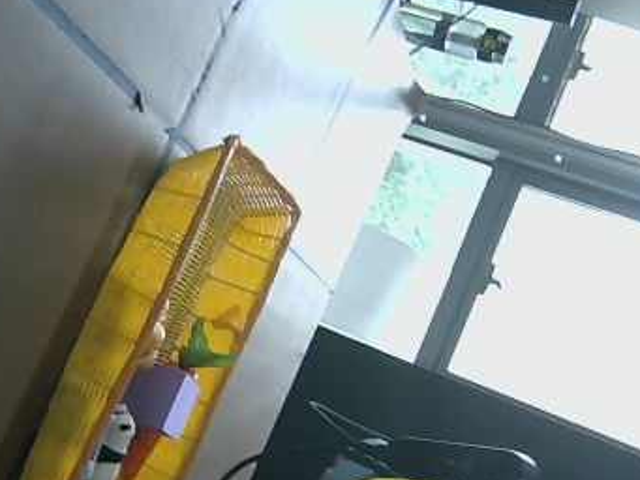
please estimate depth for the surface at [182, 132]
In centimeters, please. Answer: About 81.2 centimeters.
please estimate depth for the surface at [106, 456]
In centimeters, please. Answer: About 77.9 centimeters.
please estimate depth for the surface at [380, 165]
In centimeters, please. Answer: About 156.9 centimeters.
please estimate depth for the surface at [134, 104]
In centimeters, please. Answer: About 71.2 centimeters.
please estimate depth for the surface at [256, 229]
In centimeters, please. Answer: About 100.3 centimeters.
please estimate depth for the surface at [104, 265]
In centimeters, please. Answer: About 75.8 centimeters.
